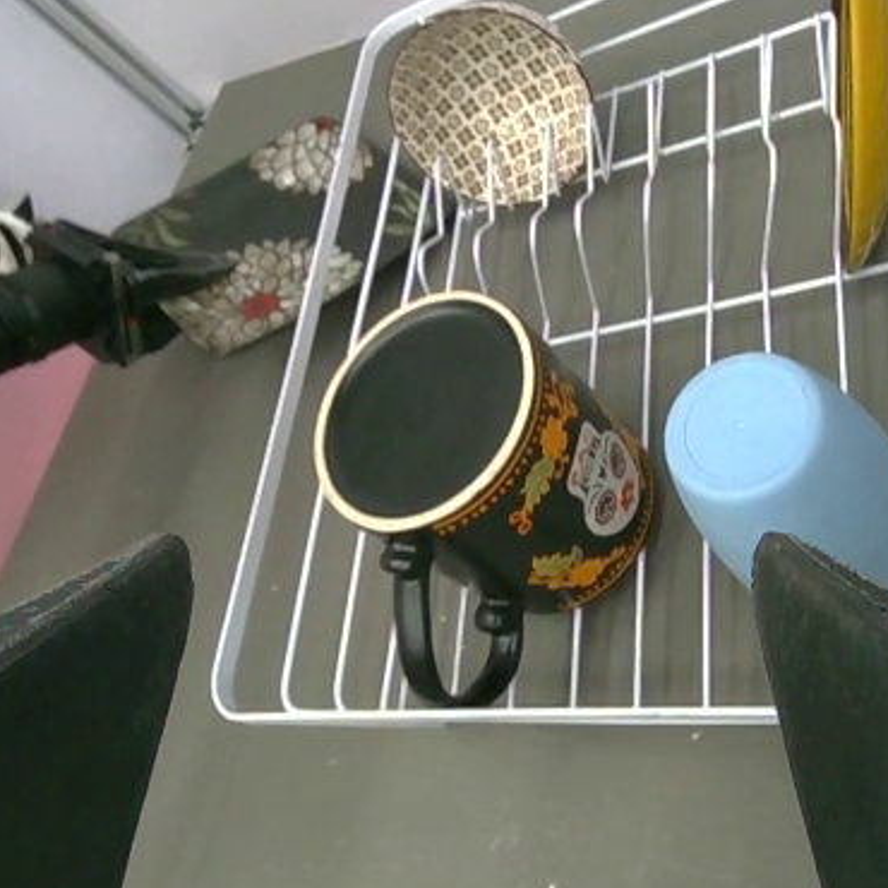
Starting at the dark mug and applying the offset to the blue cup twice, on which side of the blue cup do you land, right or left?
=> right
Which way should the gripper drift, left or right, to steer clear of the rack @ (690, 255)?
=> left
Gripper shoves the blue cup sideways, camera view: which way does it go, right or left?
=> right
